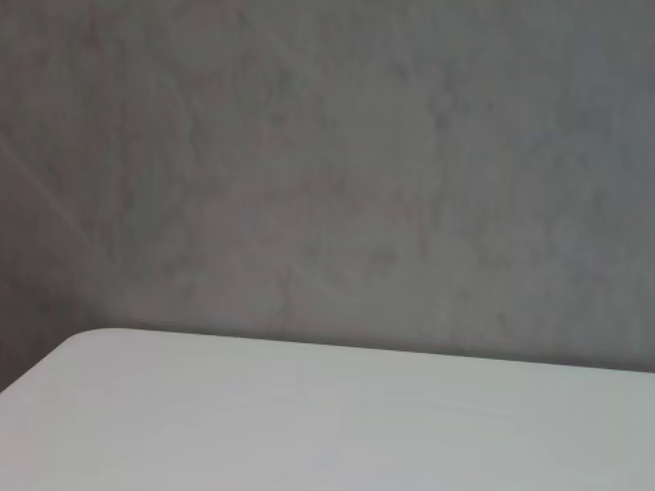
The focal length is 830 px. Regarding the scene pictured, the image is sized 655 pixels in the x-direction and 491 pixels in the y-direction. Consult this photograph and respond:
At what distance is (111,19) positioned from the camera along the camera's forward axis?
522mm

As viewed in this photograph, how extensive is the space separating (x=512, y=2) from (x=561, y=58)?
4.3 cm

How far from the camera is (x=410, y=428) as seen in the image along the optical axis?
0.45 m

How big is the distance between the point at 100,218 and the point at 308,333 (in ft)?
0.53

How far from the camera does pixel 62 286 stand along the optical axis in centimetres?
58.5

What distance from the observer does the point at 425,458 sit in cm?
41.6

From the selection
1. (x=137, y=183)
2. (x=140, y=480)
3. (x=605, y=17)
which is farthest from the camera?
(x=137, y=183)

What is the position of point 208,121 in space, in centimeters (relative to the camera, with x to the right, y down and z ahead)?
(-7.5, -7.9, 53.2)

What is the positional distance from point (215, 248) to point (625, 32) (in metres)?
0.28

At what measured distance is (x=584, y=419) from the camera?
1.527 ft

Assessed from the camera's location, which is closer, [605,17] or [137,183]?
[605,17]

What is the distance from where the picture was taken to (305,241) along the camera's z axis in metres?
0.55

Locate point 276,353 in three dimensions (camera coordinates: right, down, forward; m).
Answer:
(-0.033, 0.071, 0.545)

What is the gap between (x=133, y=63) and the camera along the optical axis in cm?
52.8

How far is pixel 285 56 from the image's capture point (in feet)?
1.68

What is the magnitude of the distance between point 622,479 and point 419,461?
0.10m

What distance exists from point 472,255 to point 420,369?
0.266 ft

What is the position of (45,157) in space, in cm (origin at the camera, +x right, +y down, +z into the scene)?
(-18.6, -5.8, 55.7)

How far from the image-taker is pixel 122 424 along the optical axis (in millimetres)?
442

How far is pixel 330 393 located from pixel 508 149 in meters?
0.18

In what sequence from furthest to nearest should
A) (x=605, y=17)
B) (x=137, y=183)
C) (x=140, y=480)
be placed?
(x=137, y=183) > (x=605, y=17) > (x=140, y=480)

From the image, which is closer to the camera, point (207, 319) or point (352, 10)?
point (352, 10)
